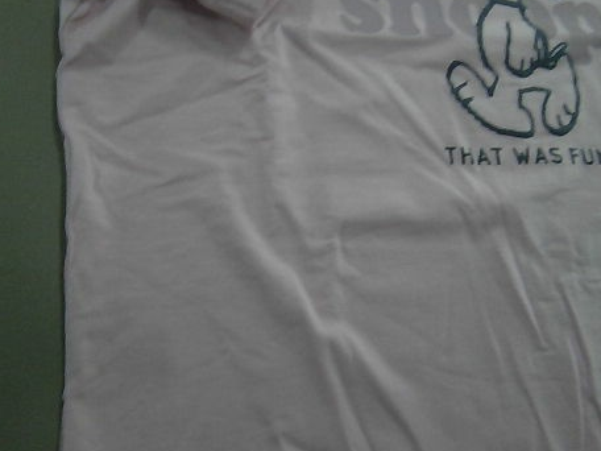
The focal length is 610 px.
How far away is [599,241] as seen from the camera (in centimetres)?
34.4

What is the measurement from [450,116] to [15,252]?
230 mm

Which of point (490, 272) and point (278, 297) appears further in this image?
point (490, 272)

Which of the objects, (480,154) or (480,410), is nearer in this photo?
(480,410)

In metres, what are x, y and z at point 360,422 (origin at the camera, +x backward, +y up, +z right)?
(-0.289, -0.092, 0.028)

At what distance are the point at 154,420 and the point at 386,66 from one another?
0.215 meters

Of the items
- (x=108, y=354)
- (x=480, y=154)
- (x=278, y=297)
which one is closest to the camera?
(x=108, y=354)

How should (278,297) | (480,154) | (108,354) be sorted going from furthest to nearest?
(480,154) → (278,297) → (108,354)

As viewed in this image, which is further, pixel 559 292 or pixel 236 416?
pixel 559 292

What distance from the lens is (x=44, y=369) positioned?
0.860ft

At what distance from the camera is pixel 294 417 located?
28.2cm

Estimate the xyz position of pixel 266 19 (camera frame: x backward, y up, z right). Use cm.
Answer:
(-32.2, 10.9, -1.8)

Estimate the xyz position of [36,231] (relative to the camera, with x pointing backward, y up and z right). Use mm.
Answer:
(-273, -3, -118)

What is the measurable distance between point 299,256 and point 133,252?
7.8cm

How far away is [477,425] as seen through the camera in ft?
0.993

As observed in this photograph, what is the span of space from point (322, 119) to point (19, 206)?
0.497 ft

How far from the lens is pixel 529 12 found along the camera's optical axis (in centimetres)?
36.7

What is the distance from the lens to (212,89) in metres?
0.306

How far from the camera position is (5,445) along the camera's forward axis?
0.253 metres

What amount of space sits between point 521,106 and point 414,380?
0.551 ft

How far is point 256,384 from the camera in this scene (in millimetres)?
281

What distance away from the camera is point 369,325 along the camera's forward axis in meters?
0.300

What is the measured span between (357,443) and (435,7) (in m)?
0.242
